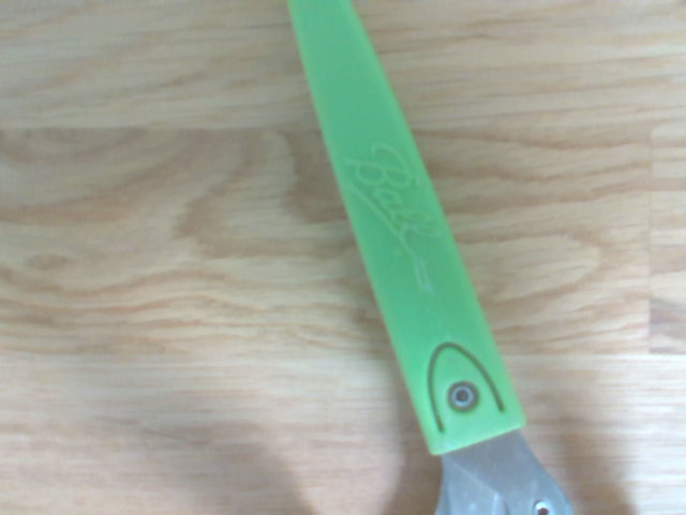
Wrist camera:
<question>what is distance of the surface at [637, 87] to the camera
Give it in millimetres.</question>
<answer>149 mm</answer>
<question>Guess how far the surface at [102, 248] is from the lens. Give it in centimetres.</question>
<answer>15 cm</answer>
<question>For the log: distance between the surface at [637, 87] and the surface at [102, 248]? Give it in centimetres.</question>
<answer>13 cm</answer>
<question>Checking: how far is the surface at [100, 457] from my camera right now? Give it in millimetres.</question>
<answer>155 mm</answer>
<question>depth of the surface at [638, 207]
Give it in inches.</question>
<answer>6 in</answer>
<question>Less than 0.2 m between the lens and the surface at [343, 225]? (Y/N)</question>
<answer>Y</answer>
